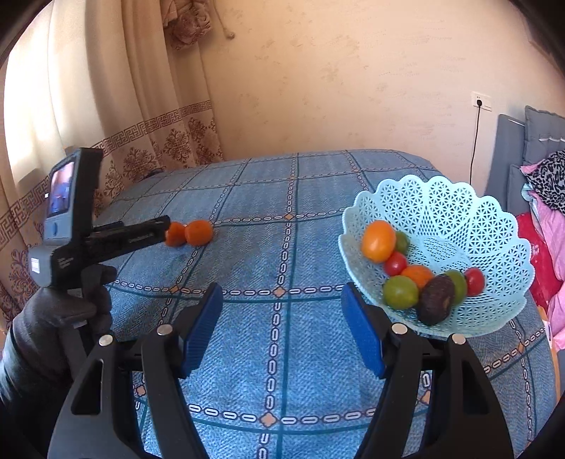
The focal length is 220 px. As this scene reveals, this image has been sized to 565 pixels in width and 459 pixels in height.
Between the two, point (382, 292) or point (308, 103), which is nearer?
point (382, 292)

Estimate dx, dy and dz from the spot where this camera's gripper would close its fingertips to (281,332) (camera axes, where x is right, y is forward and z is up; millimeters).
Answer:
(1, 50, -54)

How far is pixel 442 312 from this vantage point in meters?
0.121

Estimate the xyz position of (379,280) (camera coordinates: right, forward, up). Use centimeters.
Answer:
(9.3, 18.3, -4.6)

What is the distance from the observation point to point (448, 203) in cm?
21.8

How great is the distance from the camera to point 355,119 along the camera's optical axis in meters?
0.929

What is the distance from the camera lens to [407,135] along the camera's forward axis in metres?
0.914

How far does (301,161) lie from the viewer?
0.476 m

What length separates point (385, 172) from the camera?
36.7cm

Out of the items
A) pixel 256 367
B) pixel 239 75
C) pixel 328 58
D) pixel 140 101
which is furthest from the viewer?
pixel 239 75

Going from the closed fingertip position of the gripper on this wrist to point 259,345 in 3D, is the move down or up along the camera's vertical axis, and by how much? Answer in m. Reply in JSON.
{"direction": "down", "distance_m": 0.064}

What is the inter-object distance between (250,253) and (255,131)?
0.960 meters

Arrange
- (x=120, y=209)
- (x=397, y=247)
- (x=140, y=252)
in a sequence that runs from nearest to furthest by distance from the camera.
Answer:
1. (x=397, y=247)
2. (x=140, y=252)
3. (x=120, y=209)

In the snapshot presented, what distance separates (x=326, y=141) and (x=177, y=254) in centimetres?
97.1

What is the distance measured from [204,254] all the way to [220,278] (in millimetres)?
55

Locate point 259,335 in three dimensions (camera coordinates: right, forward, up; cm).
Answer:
(-1.9, 18.0, -9.4)

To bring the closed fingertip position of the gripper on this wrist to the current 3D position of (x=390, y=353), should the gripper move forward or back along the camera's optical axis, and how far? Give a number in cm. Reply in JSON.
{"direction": "back", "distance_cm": 6.7}

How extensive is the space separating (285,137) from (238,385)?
3.582 feet

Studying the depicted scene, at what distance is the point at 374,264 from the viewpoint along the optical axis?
20.0cm

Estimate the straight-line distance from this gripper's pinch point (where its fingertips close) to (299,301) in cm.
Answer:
8.3

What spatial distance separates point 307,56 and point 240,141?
1.899ft

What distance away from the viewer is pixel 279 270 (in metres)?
0.238

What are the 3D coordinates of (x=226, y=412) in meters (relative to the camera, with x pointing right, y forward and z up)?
(-0.043, 0.124, -0.144)

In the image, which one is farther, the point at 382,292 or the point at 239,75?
the point at 239,75

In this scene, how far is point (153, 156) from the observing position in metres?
0.608

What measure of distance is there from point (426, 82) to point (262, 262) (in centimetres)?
118.8

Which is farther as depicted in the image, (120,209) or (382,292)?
(120,209)
